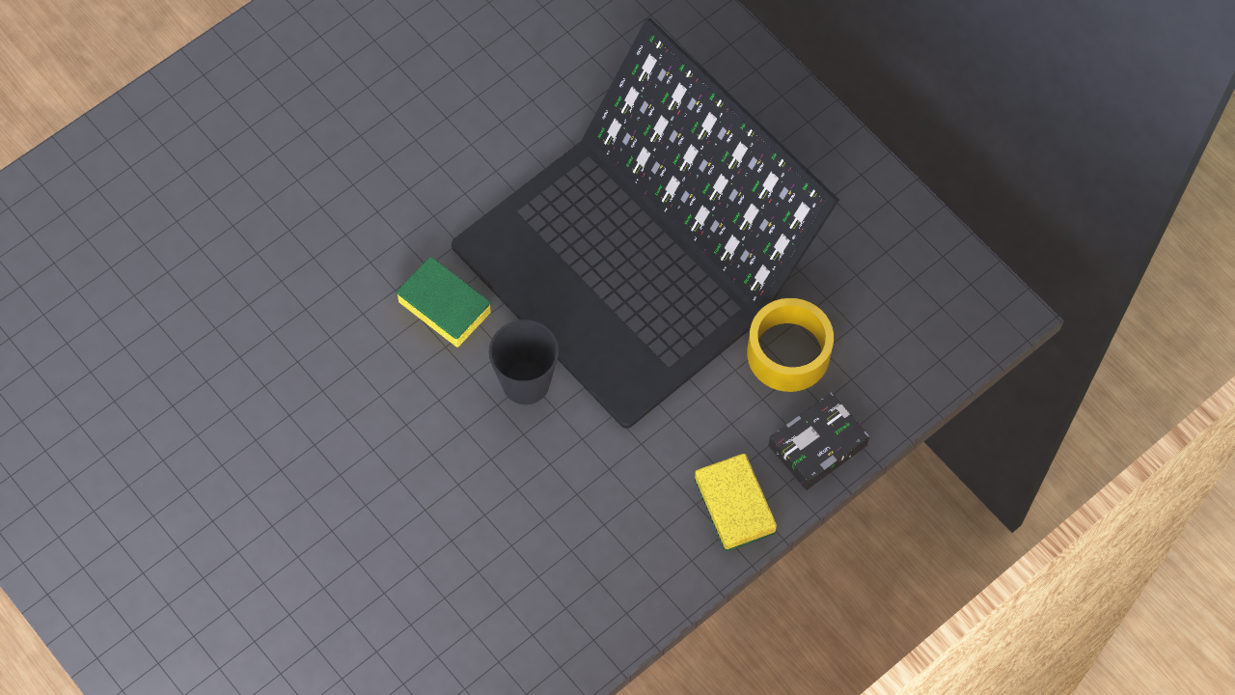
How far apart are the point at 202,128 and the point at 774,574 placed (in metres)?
1.185

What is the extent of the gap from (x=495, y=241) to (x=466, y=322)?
0.115 metres

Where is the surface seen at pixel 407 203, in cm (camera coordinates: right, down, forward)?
(-24.5, -16.8, 271.4)

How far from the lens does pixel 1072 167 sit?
8.738 feet

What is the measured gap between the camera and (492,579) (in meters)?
2.526

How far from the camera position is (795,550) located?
3490 mm

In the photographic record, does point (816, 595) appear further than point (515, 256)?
Yes

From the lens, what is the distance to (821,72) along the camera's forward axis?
3046 millimetres

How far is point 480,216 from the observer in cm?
270.8

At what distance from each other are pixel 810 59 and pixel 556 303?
608 millimetres

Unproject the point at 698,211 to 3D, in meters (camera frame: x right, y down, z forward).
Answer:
(0.092, -0.155, 2.655)

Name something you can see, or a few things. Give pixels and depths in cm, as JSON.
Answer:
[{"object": "cup", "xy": [524, 360], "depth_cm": 262.5}]

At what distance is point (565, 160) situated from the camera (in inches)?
107.31

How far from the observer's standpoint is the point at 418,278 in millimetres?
2643

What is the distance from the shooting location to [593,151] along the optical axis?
2.731m

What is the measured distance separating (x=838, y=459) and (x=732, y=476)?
0.119 metres

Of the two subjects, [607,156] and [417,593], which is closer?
[417,593]
